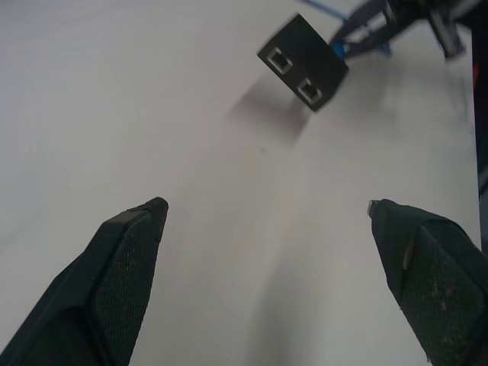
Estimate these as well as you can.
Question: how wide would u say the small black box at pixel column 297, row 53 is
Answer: 4.1 centimeters

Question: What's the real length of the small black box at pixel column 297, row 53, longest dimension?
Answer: 6.0 centimeters

